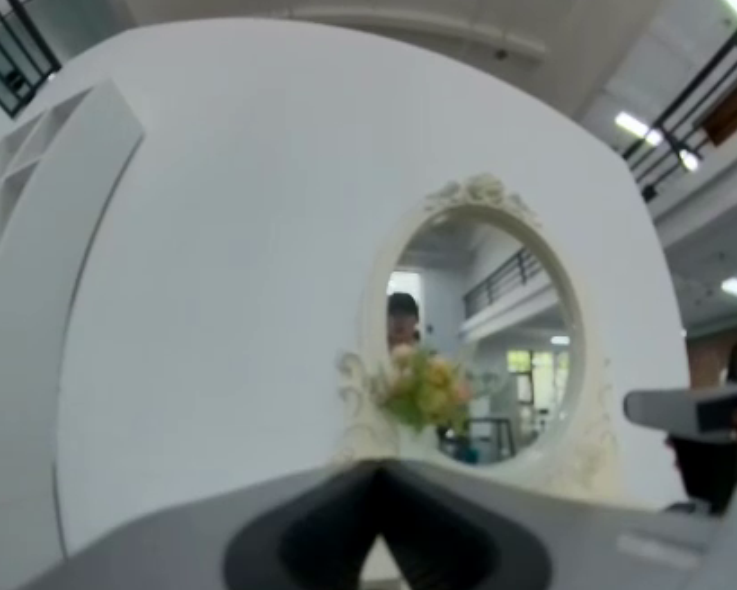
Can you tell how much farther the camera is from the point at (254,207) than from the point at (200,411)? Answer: That's about 6.5 inches.
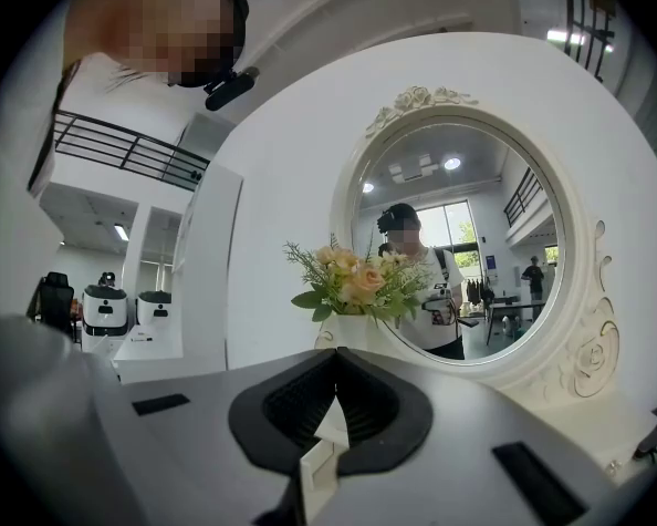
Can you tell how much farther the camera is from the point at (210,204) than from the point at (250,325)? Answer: That's about 7.5 inches.
